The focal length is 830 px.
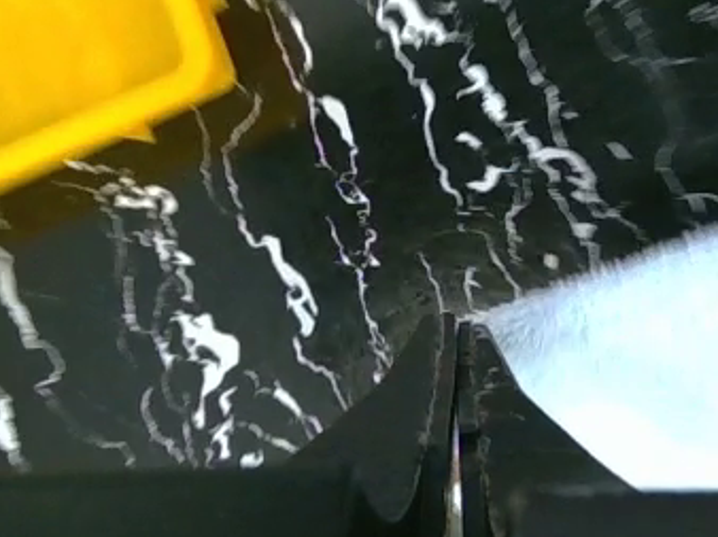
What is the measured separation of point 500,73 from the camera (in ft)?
1.24

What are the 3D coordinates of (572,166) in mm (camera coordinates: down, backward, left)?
(-47, -371, -98)

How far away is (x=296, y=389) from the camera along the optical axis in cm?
41.6

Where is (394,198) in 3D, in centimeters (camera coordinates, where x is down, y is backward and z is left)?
(-3.4, -39.5, -1.8)

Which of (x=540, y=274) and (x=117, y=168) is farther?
(x=117, y=168)

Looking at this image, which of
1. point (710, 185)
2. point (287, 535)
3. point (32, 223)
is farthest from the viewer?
point (32, 223)

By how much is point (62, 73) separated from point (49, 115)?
2.2 cm

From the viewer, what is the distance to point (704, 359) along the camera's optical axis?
1.063 ft

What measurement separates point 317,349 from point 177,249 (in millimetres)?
87

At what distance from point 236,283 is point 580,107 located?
0.614 feet

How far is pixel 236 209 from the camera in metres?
0.42

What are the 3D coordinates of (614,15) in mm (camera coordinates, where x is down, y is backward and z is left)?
(-115, -361, -116)

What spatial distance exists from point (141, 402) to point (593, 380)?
0.23 m

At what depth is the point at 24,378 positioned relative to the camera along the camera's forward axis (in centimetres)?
45.8

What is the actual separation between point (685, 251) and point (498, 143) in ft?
0.32

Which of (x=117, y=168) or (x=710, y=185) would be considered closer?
(x=710, y=185)

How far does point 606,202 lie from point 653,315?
0.06 m

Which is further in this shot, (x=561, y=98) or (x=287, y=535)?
(x=561, y=98)

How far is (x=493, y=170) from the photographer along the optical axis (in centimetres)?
38.1

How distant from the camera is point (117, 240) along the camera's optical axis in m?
0.44

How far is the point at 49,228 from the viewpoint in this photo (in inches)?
17.62

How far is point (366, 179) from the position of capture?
1.308ft

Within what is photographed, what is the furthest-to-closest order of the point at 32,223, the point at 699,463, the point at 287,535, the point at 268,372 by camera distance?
the point at 32,223
the point at 268,372
the point at 699,463
the point at 287,535
